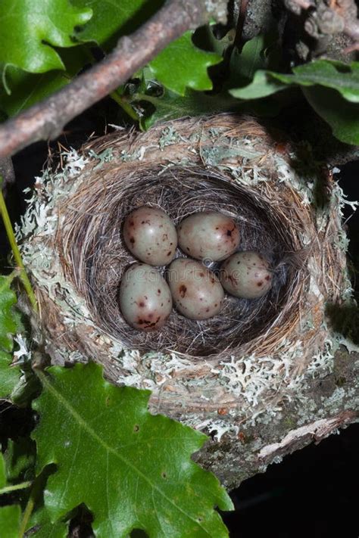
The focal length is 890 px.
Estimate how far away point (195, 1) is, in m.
0.169
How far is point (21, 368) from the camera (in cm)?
22.2
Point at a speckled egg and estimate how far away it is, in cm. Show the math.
Position in the image: (145, 298)
Endpoints: (137, 263), (151, 330)
Span in the image = √((151 - 137)² + (330 - 263)²) = 68 px
Physical span ≈ 1.9 cm
Depth = focal length · physical span / span in the image = 890 · 1.9 / 68 = 24.9 cm
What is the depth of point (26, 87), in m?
0.197
